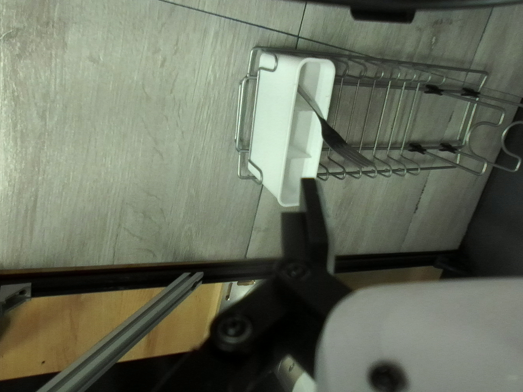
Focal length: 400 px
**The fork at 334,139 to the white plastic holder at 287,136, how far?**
roughly 4.7 cm

